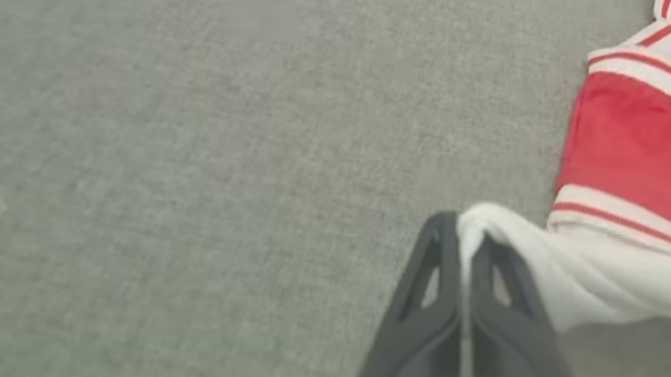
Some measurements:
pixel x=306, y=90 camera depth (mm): 205
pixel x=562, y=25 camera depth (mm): 257
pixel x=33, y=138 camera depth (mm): 183
